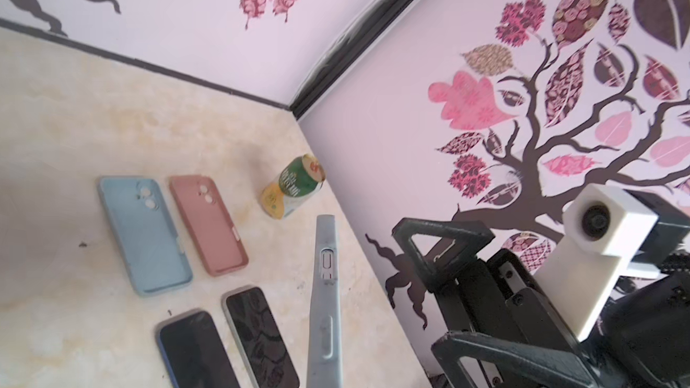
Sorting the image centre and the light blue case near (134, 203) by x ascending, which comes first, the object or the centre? The object
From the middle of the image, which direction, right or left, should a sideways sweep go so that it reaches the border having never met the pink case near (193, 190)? Right
